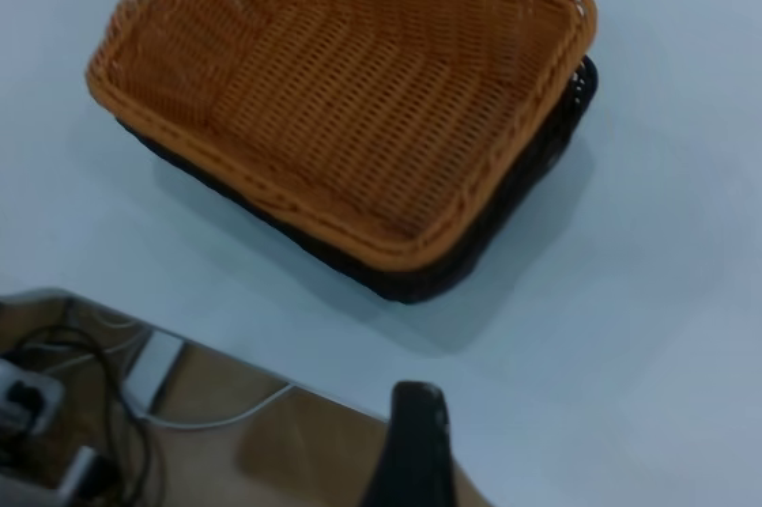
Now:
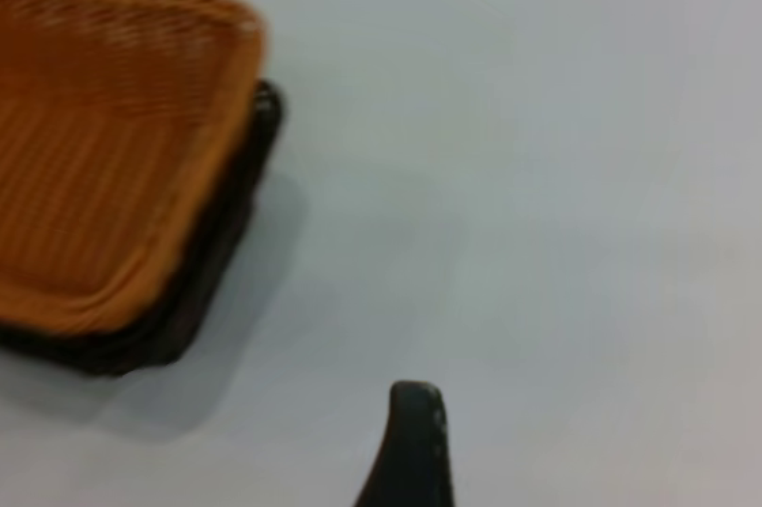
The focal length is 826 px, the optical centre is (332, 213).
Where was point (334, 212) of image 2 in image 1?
[617, 179]
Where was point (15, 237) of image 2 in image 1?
[332, 158]
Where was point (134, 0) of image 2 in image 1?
out of view
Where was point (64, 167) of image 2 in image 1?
[379, 101]
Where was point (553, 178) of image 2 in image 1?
out of view
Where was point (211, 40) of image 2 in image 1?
[539, 13]
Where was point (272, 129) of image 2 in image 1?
[579, 106]
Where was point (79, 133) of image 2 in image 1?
[395, 71]
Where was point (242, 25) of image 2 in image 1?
[574, 7]
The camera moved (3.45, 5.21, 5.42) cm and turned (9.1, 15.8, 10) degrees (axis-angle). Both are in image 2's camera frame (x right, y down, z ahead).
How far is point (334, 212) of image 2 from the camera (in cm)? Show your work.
Same point in image 1: (617, 179)
Lens distortion: small
With the camera's turn undone = (617, 179) rotated by (-9.1, -15.8, -10) degrees = (381, 282)
Disparity in y = 282 - 212 = 70 px
Pixels from centre = 282 - 213 = 69 px
Depth = (focal length * move down - pixels from centre * move ahead) / disparity = (826 * 5.21 - 69 * 5.42) / 70 = (4303.46 - 373.98) / 70 = 3929.48 / 70 = 56.1 cm
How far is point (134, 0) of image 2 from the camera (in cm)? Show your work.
Same point in image 1: out of view, so can't triangulate
Estimated depth: about 47.0 cm
